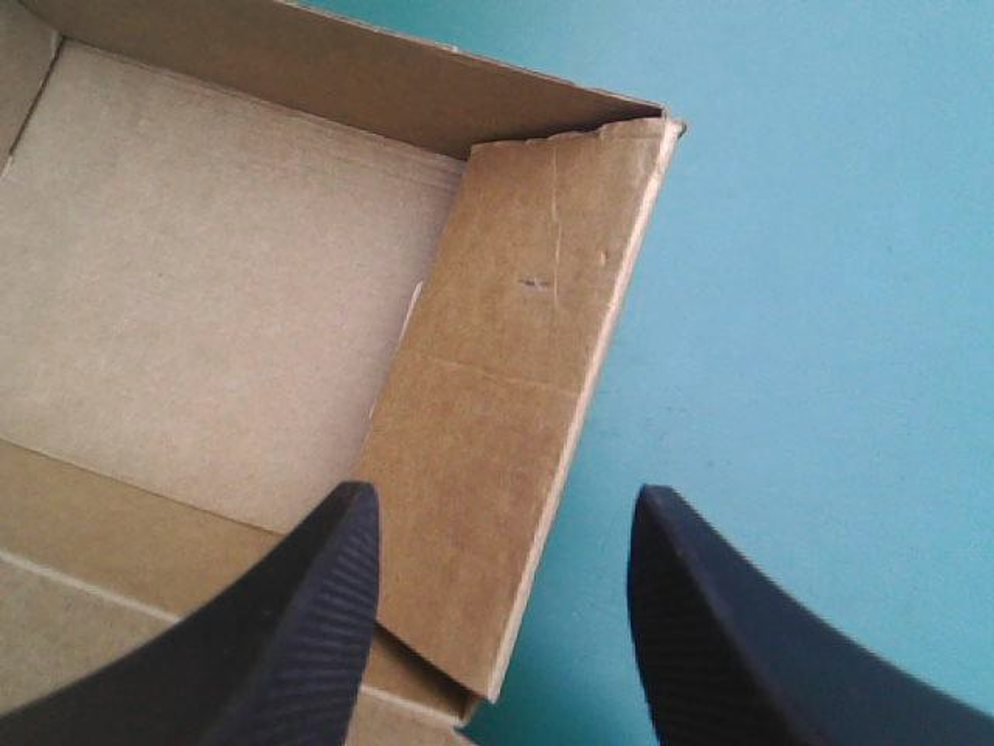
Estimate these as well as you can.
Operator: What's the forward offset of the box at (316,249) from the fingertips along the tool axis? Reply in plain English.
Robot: Along the tool axis, the box at (316,249) sits beyond the tool tip by 21.7 cm.
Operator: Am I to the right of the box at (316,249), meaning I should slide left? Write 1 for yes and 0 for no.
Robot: 1
